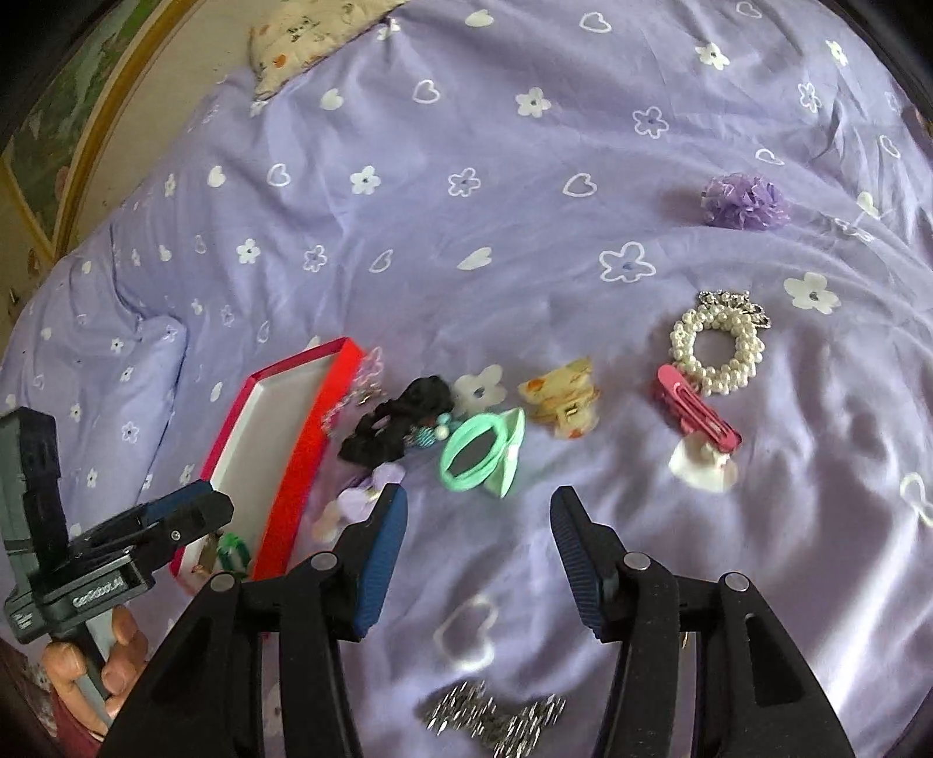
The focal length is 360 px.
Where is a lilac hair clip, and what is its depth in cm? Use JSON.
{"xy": [736, 201], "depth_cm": 19.2}
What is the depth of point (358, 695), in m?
0.13
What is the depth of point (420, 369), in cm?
28.3
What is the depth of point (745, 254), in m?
0.19
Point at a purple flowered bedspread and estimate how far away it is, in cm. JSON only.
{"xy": [481, 185], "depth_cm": 37.8}
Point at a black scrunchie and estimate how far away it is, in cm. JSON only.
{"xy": [377, 441], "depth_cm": 22.0}
